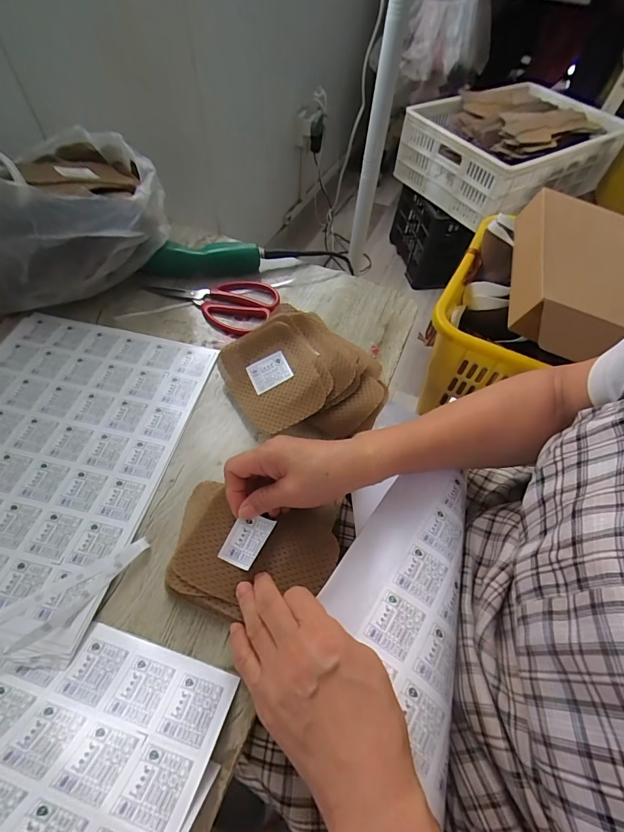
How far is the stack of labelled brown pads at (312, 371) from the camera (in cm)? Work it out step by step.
Endpoints: (217, 366), (380, 366)
Actual size ≈ 18.6 cm
Apparent size = 380 − 217 = 163 px
Focal length ≈ 390 px
Depth = focal length × actual size / apparent size = 390 × 18.6 / 163 = 44.5 cm
